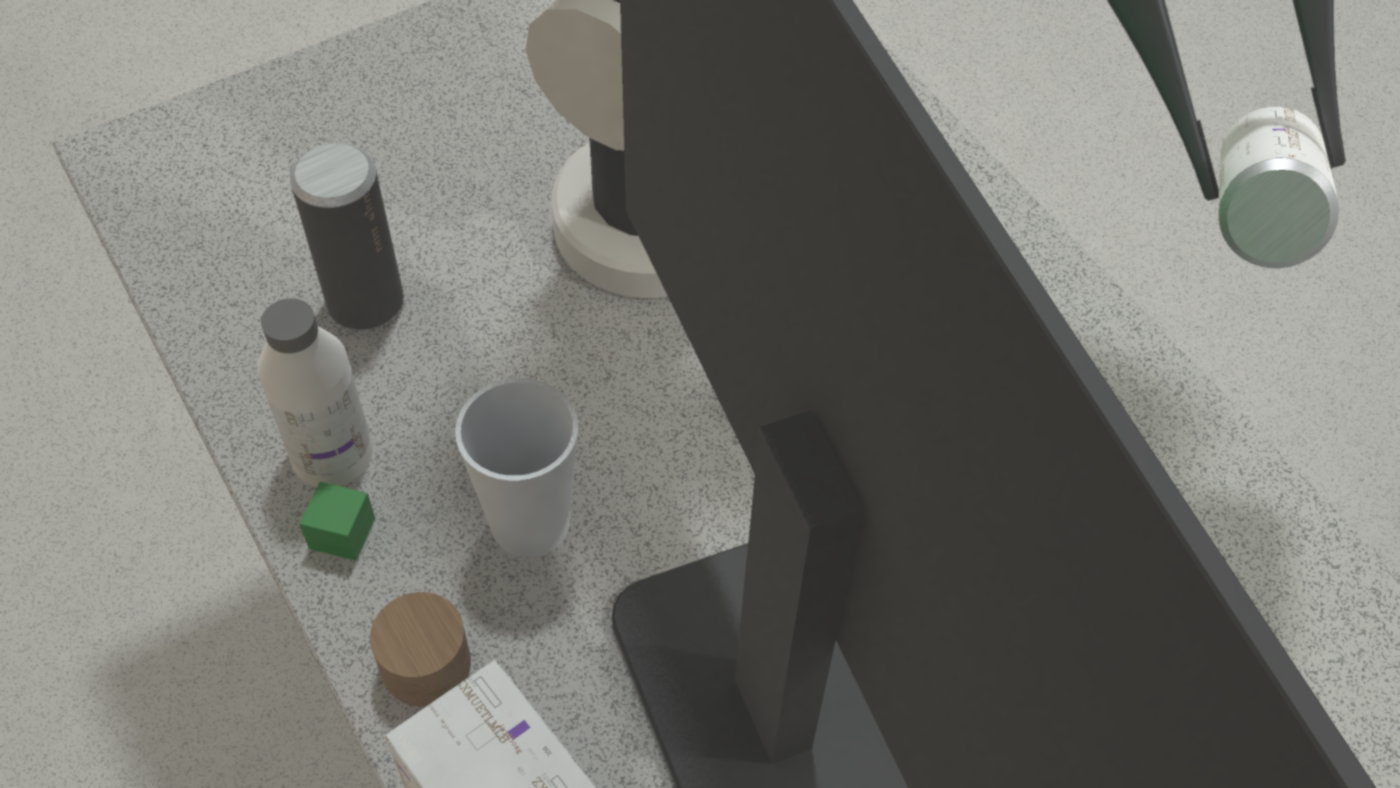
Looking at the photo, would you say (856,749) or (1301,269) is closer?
(856,749)

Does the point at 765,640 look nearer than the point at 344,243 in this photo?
Yes

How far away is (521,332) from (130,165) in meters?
0.333

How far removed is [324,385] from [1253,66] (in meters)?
1.646

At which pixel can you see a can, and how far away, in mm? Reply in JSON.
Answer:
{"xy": [348, 235], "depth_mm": 960}

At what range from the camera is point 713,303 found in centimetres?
78.8

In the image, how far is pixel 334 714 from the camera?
1.561 m

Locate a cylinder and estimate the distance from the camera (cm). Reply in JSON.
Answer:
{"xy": [420, 647], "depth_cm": 86.8}

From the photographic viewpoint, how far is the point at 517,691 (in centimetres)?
81.3

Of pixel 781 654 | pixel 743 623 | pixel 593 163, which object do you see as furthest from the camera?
pixel 593 163

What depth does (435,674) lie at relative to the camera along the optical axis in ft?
2.830

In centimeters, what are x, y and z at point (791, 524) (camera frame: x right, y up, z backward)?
(4.0, -5.7, -67.0)

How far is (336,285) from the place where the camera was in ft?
3.287

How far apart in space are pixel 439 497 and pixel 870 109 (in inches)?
20.97

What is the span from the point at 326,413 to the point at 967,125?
1.335 m

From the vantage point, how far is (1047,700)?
1.722 feet

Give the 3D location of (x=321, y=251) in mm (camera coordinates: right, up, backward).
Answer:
(-242, 91, -976)

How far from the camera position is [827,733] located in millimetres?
877

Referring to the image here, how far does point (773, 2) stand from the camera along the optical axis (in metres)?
0.573
